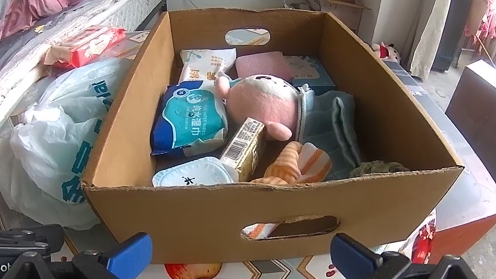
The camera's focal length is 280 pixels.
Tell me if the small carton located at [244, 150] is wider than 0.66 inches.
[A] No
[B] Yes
B
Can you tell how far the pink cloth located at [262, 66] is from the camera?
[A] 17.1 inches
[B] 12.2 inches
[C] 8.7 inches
A
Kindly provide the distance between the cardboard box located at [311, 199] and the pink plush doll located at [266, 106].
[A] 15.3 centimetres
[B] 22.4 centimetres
A
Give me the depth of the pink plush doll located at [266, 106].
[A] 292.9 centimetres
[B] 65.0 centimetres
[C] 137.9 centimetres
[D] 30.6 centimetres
D
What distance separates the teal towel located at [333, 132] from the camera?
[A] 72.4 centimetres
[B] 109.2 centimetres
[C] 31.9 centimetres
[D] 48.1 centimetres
C
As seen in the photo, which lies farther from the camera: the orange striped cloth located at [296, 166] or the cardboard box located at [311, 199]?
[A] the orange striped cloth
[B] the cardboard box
A
